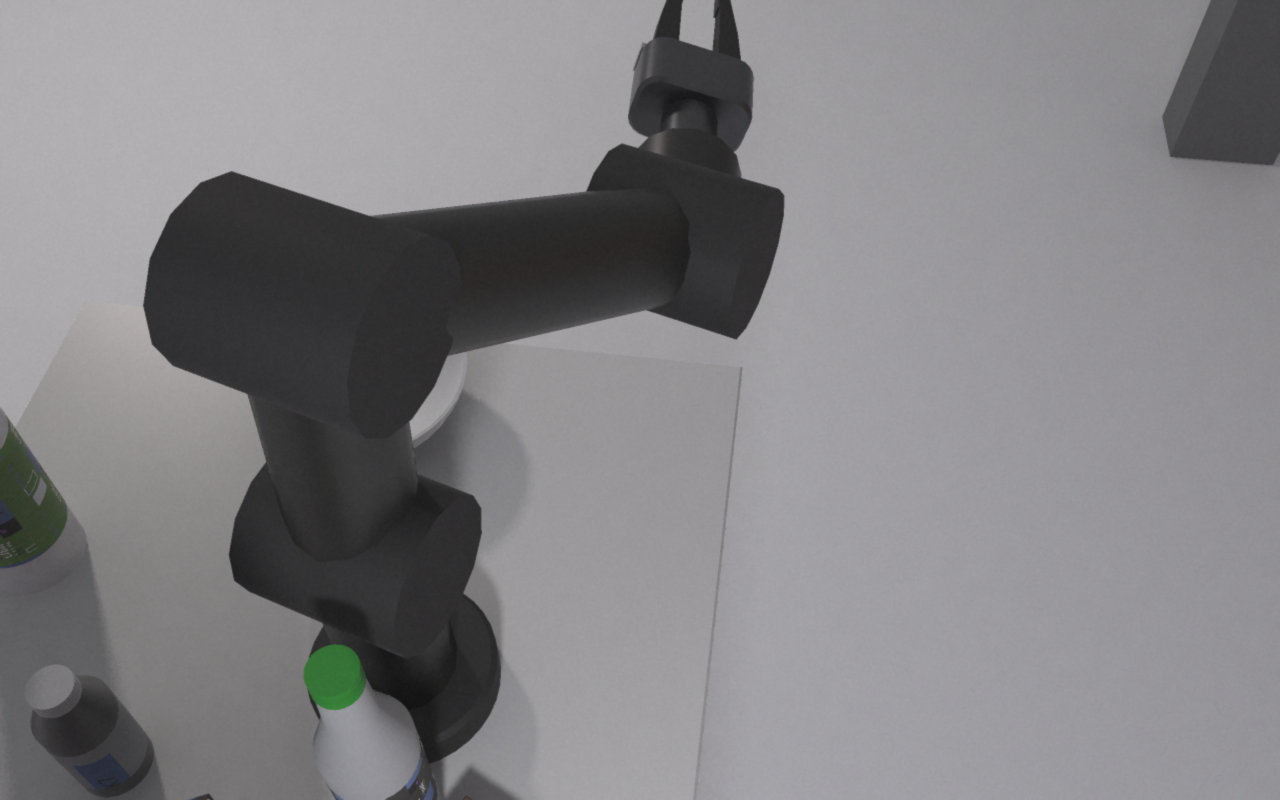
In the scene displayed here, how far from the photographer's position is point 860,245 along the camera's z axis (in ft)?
6.89

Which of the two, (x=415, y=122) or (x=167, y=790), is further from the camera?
(x=415, y=122)

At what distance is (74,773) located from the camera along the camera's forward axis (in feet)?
2.66

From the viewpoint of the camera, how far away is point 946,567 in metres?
1.71

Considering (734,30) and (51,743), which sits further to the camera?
(734,30)

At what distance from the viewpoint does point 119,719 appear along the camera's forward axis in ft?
2.64

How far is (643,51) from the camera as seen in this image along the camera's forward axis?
0.91m

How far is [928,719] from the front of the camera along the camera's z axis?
5.169ft

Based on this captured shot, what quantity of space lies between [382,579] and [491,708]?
230 millimetres

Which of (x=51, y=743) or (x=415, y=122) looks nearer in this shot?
(x=51, y=743)

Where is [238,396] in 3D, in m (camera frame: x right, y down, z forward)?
(-0.347, -0.003, 1.058)

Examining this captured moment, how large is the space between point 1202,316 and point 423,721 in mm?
1611

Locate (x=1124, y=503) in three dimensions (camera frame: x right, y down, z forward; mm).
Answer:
(702, 150, 1776)

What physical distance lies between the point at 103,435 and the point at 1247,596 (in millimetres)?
1460

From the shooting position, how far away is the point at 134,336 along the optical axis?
1.10 m

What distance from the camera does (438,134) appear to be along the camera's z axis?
2281 millimetres
